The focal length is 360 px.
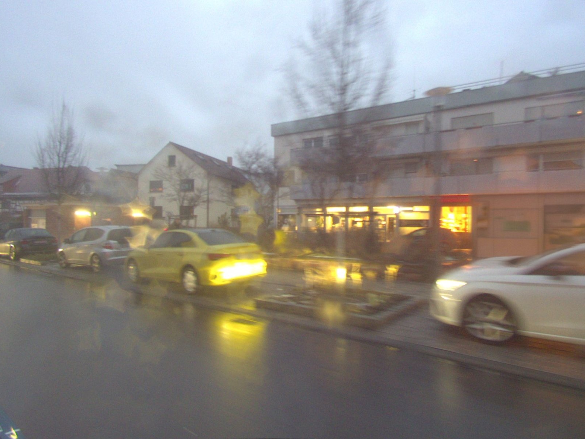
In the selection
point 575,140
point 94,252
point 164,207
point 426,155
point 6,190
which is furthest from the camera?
point 6,190

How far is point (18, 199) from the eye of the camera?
52.9 meters

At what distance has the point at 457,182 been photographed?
23.5 m

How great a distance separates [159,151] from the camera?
123 ft

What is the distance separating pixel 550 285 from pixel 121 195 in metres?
51.7

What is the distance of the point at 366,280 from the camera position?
10.0 meters

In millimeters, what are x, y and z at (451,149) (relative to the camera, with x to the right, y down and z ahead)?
(10073, -4295, 23749)

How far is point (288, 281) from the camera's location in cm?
1177

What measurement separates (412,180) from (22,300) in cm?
2268

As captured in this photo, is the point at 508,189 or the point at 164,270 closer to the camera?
the point at 164,270

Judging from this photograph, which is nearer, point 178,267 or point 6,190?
point 178,267

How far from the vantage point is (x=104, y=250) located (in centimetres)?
1131

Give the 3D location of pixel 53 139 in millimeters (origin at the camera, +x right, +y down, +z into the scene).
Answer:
(-10148, -3316, 14951)

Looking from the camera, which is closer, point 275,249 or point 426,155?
point 275,249

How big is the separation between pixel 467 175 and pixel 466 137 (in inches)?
105

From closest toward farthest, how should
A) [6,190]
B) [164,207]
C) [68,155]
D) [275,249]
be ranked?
1. [275,249]
2. [68,155]
3. [164,207]
4. [6,190]

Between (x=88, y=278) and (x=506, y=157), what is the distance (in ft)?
78.4

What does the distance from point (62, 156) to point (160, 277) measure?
9.94 metres

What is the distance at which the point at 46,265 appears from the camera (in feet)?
45.7

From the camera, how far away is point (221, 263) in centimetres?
757

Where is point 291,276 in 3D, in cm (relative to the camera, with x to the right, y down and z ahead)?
(-4, 172, 1141)

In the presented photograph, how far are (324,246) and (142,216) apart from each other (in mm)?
17272

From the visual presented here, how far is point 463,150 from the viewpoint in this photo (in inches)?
925
